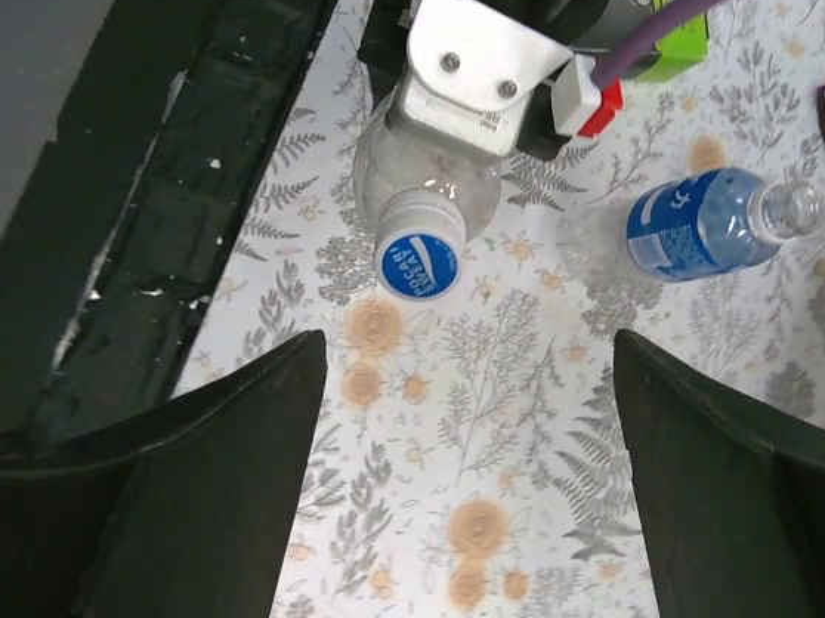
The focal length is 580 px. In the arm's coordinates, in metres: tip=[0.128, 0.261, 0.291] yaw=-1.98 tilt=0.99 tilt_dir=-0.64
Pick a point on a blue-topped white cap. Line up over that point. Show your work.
Blue-topped white cap: pixel (422, 229)
Going straight down, the gripper lands at: (343, 326)
Gap right in the image ≈ -0.004 m
Gap up in the image ≈ 0.034 m
Image right, in the arm's axes = (cos(yaw), sin(yaw)) = (cos(-1.98), sin(-1.98)) = (-0.398, -0.917)
Image up, in the arm's axes = (-sin(yaw), cos(yaw)) = (0.917, -0.398)
Move = gap right * image right + gap up * image up = -0.004 * (-0.398, -0.917) + 0.034 * (0.917, -0.398) = (0.033, -0.010) m
New position = tip + move = (0.128, 0.261) + (0.033, -0.010) = (0.161, 0.251) m
Length of the move = sqrt(0.033^2 + (-0.010)^2) = 0.034 m
Lined up before the move (within 0.02 m)? 0.034 >= 0.02, so no
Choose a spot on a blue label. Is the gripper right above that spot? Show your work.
Blue label: pixel (419, 263)
Going straight down, the gripper lands at: (343, 326)
Gap right in the image ≈ -0.004 m
Gap up in the image ≈ 0.023 m
Image right, in the arm's axes = (cos(yaw), sin(yaw)) = (cos(-1.98), sin(-1.98)) = (-0.398, -0.917)
Image up, in the arm's axes = (-sin(yaw), cos(yaw)) = (0.917, -0.398)
Move = gap right * image right + gap up * image up = -0.004 * (-0.398, -0.917) + 0.023 * (0.917, -0.398) = (0.023, -0.005) m
New position = tip + move = (0.128, 0.261) + (0.023, -0.005) = (0.151, 0.256) m
Length of the move = sqrt(0.023^2 + (-0.005)^2) = 0.024 m
Lined up (within 0.02 m)? 0.024 >= 0.02, so no
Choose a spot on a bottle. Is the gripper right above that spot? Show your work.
Bottle: pixel (714, 222)
Going straight down, the gripper lands at: (343, 326)
Gap right in the image ≈ 0.174 m
Gap up in the image ≈ 0.057 m
Image right, in the arm's axes = (cos(yaw), sin(yaw)) = (cos(-1.98), sin(-1.98)) = (-0.398, -0.917)
Image up, in the arm's axes = (-sin(yaw), cos(yaw)) = (0.917, -0.398)
Move = gap right * image right + gap up * image up = 0.174 * (-0.398, -0.917) + 0.057 * (0.917, -0.398) = (-0.017, -0.182) m
New position = tip + move = (0.128, 0.261) + (-0.017, -0.182) = (0.111, 0.079) m
Length of the move = sqrt((-0.017)^2 + (-0.182)^2) = 0.183 m
Lined up (within 0.02 m)? 0.183 >= 0.02, so no
